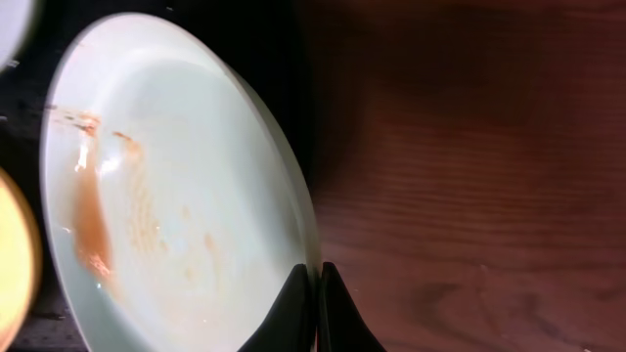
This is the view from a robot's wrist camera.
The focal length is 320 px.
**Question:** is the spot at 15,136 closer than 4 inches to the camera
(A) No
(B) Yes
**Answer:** A

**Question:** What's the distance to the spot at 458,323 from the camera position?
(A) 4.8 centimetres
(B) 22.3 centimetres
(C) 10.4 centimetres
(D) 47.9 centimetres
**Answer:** B

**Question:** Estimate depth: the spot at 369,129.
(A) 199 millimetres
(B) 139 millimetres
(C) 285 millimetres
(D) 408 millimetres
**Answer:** A

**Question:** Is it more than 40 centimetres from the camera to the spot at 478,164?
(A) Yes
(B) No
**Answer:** B

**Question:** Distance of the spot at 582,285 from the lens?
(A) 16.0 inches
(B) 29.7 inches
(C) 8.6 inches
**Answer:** C

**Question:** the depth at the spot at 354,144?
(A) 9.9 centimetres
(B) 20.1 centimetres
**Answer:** B

